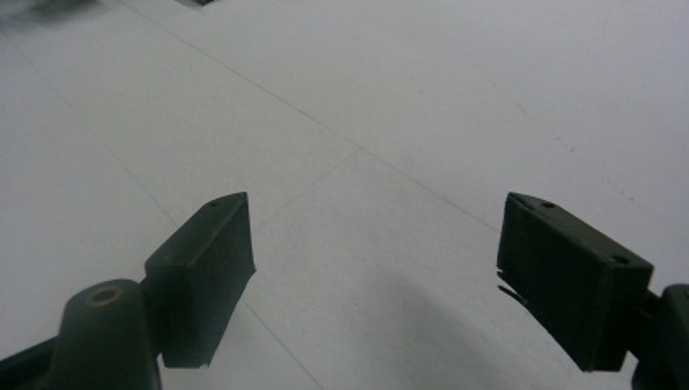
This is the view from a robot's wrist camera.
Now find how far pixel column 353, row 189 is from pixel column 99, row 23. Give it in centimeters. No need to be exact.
30 centimeters
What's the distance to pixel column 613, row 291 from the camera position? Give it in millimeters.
68 millimeters
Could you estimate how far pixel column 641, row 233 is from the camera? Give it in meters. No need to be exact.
0.17 meters
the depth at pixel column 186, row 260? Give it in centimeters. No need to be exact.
7 centimeters
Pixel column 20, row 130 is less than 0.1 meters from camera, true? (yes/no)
no
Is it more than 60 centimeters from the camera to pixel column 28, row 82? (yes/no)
no
